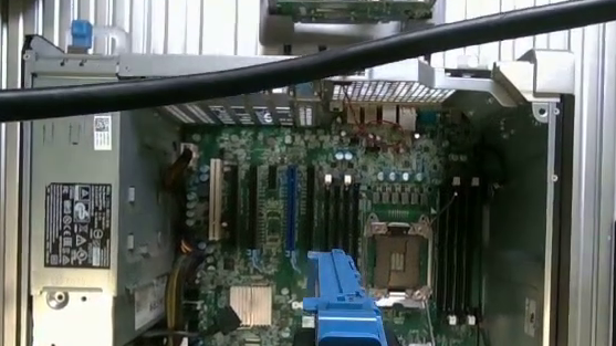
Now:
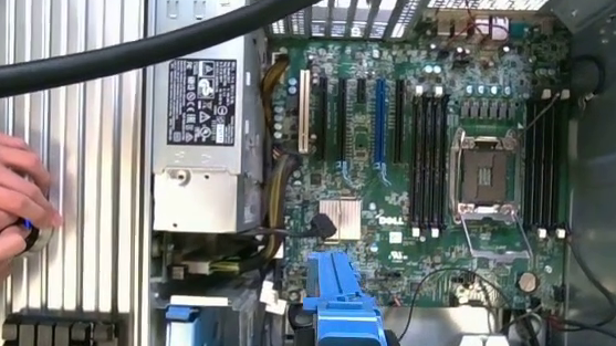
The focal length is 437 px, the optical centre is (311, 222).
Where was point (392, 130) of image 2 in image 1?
[304, 216]
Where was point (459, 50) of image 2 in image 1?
[370, 136]
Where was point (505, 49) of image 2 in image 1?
[416, 135]
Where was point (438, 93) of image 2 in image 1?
[347, 181]
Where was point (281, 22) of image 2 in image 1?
[186, 116]
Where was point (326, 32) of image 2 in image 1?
[237, 120]
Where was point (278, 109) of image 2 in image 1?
[190, 196]
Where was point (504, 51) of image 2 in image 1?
[415, 137]
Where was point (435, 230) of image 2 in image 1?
hidden
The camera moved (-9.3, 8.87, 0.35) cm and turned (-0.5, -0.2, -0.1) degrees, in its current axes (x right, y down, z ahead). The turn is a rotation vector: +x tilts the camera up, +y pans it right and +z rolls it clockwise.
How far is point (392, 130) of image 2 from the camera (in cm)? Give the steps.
In image 1: (304, 216)
Lens distortion: small
With the camera's turn undone = (304, 216) rotated by (0.5, 0.2, 0.1) degrees = (306, 212)
Parallax in x = 306 - 392 = -86 px
Pixels from centre = 306 - 311 = -5 px
Depth = (focal length * move right - pixels from centre * move ahead) / parallax = (437 * (-9.3) - (-5) * 0.35) / (-86) = (-4064.1 - (-1.75)) / (-86) = -4062.35 / (-86) = 47.2 cm
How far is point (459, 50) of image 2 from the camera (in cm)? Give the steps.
In image 1: (370, 136)
Lens distortion: small
With the camera's turn undone = (370, 136) rotated by (0.5, 0.2, 0.1) degrees = (372, 132)
Parallax in x = 372 - 459 = -87 px
Pixels from centre = 372 - 311 = 61 px
Depth = (focal length * move right - pixels from centre * move ahead) / parallax = (437 * (-9.3) - 61 * 0.35) / (-87) = (-4064.1 - 21.35) / (-87) = -4085.45 / (-87) = 47.0 cm
